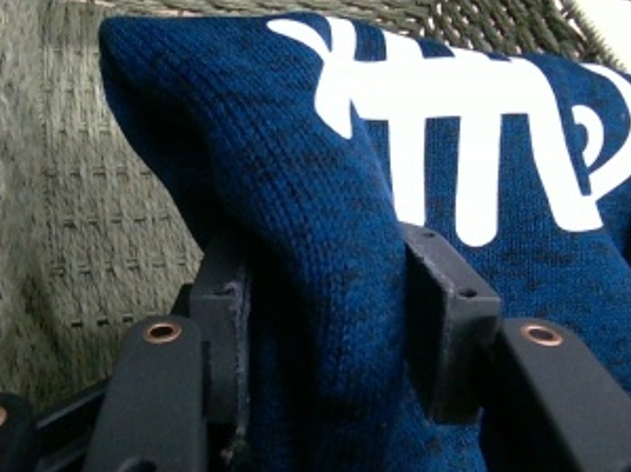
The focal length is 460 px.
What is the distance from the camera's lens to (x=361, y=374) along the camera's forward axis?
0.263ft

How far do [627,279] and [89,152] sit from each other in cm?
22.9

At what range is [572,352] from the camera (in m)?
0.069

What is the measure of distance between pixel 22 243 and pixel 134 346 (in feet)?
0.260

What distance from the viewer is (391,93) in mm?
131

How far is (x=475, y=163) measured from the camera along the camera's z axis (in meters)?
0.143

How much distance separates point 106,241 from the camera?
0.675 feet

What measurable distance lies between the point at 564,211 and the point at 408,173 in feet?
0.179

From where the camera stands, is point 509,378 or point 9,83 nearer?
point 509,378

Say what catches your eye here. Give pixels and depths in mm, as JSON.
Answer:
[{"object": "blue knit", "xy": [332, 262], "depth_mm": 78}]

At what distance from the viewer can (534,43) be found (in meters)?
0.256

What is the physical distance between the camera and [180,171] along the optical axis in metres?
0.099

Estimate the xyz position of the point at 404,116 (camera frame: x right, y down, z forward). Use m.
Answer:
(0.025, -0.034, 0.133)

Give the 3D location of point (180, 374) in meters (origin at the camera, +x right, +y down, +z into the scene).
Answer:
(-0.019, 0.019, 0.062)

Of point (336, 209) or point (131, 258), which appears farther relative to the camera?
point (131, 258)

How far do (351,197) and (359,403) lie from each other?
36 mm

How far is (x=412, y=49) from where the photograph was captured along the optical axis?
14.3 cm

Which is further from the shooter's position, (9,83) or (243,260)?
(9,83)
